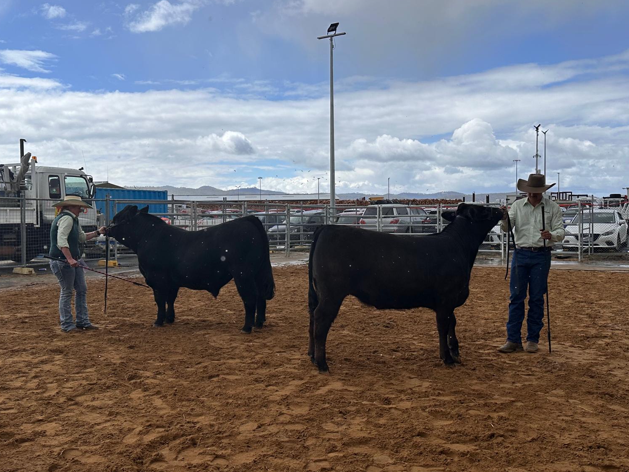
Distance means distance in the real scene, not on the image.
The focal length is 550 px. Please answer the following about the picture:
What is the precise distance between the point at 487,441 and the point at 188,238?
4763 mm

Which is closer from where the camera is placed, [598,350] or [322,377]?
[322,377]

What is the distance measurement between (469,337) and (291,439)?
358 cm

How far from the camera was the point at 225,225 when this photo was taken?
703 cm

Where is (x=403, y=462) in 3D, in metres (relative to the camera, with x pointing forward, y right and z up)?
(3.26, 0.53, -1.35)

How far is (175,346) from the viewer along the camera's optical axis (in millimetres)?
6077

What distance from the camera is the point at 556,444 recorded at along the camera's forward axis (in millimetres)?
3505

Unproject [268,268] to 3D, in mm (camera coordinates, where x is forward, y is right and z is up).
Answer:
(7031, -586, -415)

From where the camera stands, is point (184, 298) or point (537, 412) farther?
point (184, 298)

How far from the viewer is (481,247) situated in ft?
64.0

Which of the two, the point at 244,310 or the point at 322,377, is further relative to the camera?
the point at 244,310

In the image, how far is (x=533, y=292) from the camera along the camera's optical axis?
5.86 meters

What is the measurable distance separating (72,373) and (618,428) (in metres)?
4.53

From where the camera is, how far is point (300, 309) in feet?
27.5

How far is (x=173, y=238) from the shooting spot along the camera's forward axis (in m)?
7.33

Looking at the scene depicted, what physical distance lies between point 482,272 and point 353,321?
689cm

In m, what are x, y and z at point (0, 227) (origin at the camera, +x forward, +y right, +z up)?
(13.70, -7.84, 0.22)

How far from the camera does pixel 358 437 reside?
3613 mm

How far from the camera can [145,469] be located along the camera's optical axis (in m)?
3.22

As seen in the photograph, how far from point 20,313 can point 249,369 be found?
15.2 ft

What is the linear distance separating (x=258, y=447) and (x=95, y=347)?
3.27 metres

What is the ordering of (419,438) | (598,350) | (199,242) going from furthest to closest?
(199,242) > (598,350) > (419,438)

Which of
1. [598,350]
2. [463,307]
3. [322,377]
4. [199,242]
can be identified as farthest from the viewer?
[463,307]
